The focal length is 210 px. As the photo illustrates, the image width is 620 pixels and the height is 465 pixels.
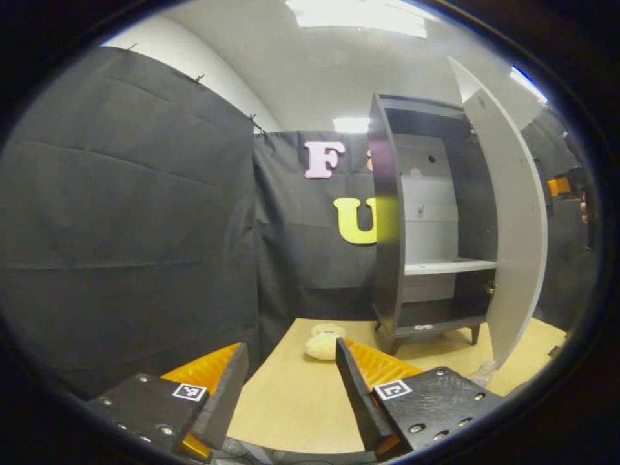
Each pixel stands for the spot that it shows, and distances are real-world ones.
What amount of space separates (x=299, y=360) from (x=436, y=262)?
636mm

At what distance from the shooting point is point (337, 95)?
8.707 ft

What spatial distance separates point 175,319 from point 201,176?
85.4cm

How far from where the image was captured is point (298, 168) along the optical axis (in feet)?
4.96

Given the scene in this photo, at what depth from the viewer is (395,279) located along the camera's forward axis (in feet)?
1.90

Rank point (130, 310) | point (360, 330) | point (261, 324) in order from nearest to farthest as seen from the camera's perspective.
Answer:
point (130, 310) → point (360, 330) → point (261, 324)

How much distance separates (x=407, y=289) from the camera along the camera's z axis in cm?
79.2

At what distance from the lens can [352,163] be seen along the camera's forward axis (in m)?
1.51

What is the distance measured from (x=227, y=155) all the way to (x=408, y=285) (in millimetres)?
1378

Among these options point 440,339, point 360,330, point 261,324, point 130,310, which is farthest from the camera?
point 261,324

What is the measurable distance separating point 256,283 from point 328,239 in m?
0.60

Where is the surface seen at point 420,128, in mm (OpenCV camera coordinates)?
(506, -514, 714)

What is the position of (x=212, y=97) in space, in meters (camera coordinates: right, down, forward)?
(-0.648, -1.106, 1.054)

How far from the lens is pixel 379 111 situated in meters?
0.60

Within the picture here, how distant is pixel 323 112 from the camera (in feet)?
10.60

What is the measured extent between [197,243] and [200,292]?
286 millimetres

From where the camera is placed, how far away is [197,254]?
3.014 feet

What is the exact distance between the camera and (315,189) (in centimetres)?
146.9

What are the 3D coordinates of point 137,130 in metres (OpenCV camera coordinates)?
(-0.732, -0.524, 0.560)

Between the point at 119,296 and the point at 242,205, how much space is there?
103.2 cm

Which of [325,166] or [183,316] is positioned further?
[325,166]

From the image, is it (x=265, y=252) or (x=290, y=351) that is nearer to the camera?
(x=290, y=351)

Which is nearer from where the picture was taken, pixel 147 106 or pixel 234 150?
pixel 147 106
